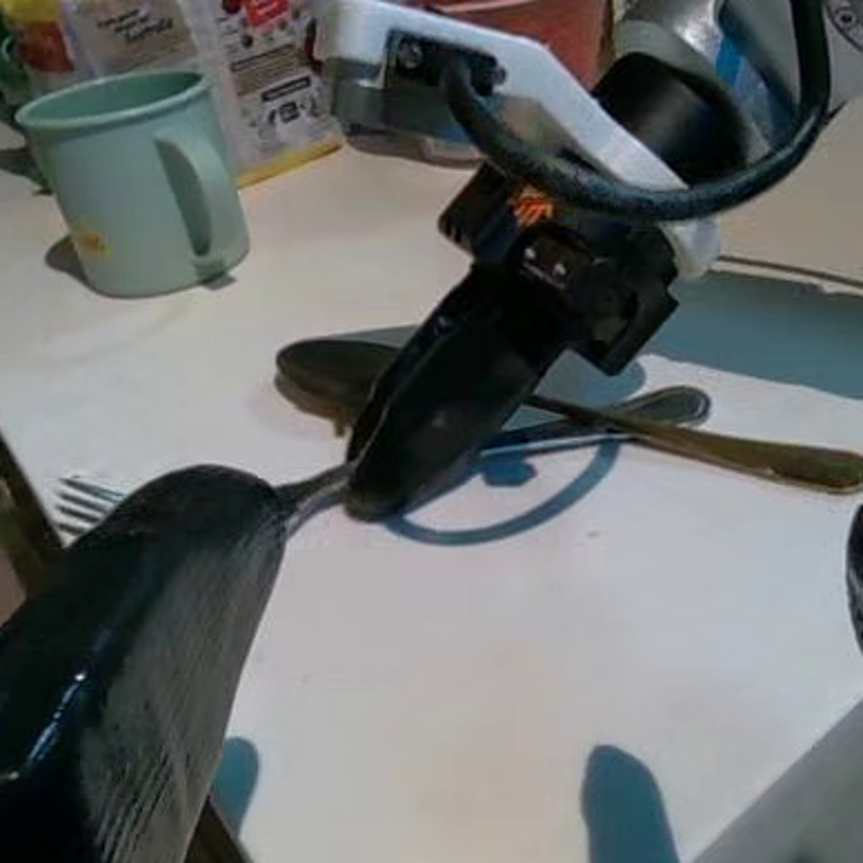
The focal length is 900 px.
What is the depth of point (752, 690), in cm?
18.9
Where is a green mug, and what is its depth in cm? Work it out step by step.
Position in the image: (127, 147)
Endpoints: (58, 205), (226, 160)
Span in pixels = sqrt((226 - 58)^2 + (205 - 160)^2) = 174 px
Real span ≈ 7.6 cm
Distance from the camera = focal length * real span / span in pixels = 900 * 7.6 / 174 = 39.3 cm
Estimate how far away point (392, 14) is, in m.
0.190
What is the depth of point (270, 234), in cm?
44.0
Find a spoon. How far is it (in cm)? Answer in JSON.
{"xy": [321, 365], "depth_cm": 30.5}
